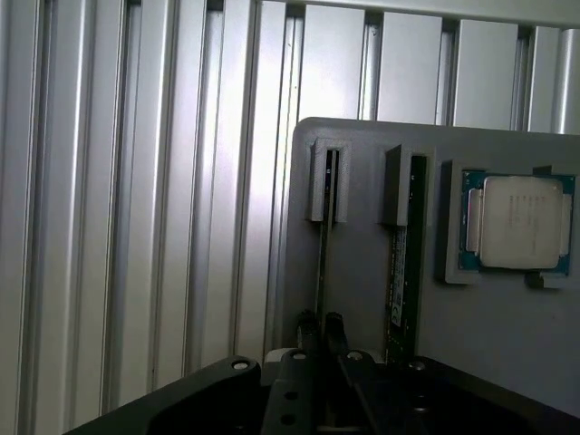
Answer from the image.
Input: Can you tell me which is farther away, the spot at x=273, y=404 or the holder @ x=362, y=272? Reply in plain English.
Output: It's the holder @ x=362, y=272.
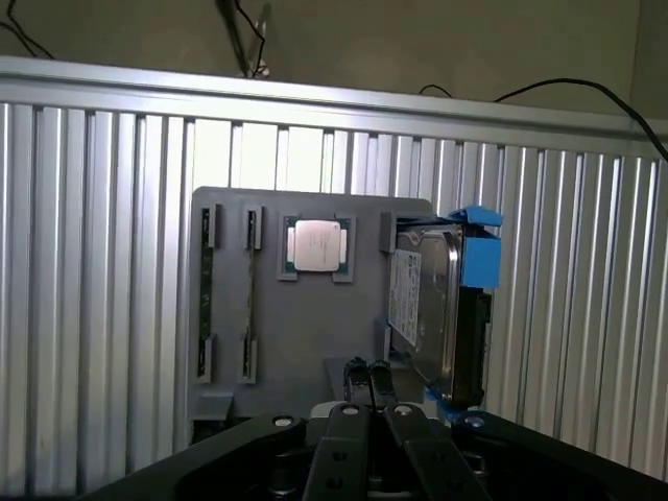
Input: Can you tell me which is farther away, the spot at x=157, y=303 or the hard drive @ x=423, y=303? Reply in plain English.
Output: It's the spot at x=157, y=303.
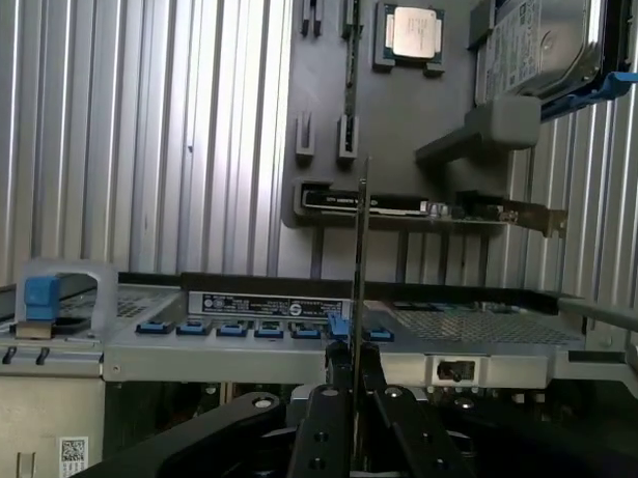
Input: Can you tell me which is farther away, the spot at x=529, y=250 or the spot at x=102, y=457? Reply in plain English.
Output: It's the spot at x=529, y=250.
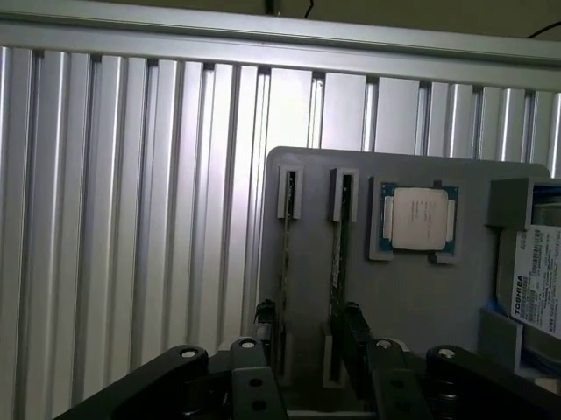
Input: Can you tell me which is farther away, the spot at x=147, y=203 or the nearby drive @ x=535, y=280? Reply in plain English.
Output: It's the spot at x=147, y=203.
